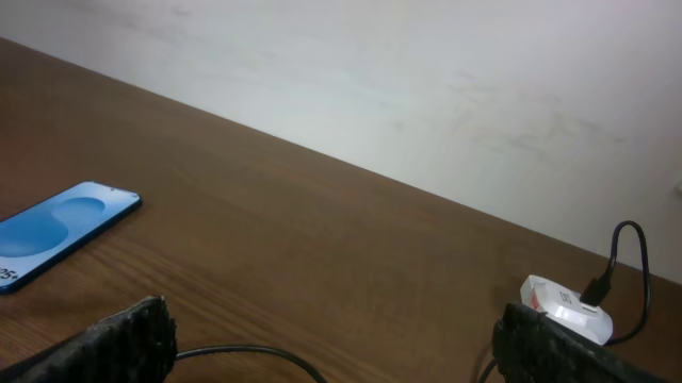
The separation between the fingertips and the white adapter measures 13 inches.
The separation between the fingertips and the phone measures 14 inches.
